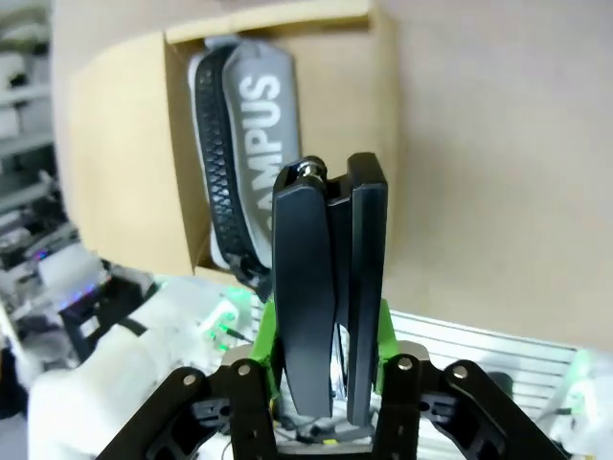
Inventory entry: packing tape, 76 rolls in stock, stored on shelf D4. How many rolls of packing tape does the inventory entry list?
76 rolls
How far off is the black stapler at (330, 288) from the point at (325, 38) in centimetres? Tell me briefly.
About 26.3 cm apart.
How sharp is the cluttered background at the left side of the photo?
The background at the left is blurry and out of focus.
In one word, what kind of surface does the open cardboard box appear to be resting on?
Table
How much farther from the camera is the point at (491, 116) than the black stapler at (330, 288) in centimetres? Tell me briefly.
The point at (491, 116) sits 15.1 cm further back.
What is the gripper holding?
A black stapler-like object
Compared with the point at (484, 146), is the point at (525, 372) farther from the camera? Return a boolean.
True
